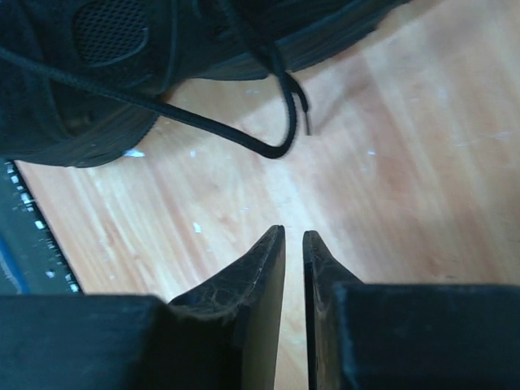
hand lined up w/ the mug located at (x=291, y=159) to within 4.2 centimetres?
Not in view
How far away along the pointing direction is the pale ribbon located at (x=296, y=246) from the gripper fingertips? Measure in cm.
Not in view
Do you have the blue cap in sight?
Nope
